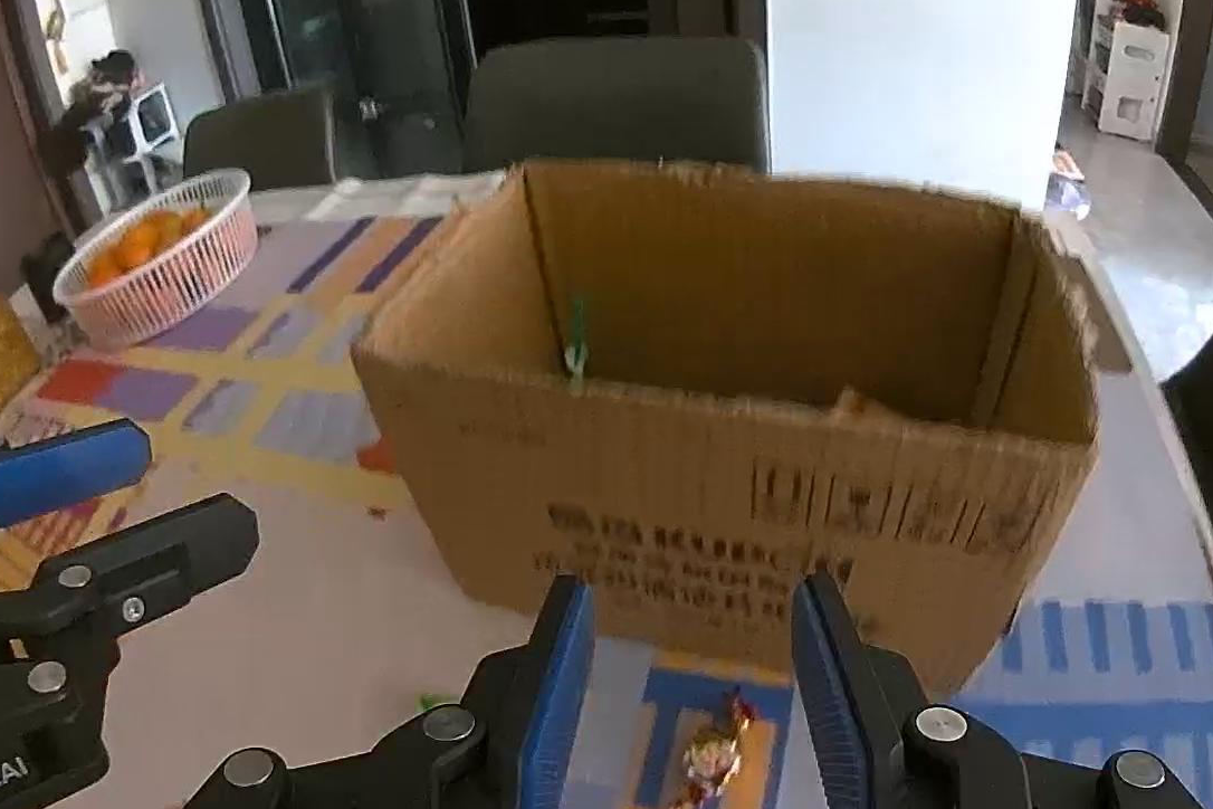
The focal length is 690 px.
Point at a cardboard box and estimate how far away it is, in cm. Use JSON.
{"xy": [704, 468], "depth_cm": 19.2}
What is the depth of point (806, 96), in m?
1.265
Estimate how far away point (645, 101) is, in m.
0.719
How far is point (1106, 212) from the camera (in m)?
2.174
